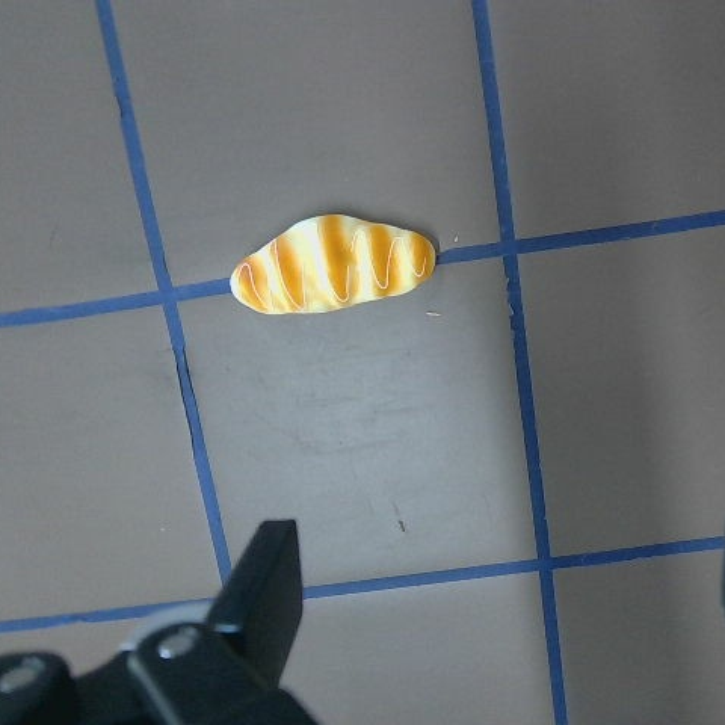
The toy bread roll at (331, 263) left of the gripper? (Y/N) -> Y
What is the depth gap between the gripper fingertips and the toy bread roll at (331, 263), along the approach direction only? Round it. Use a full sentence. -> The fingertips would draw even with the toy bread roll at (331, 263) after a forward move of 31 centimeters.
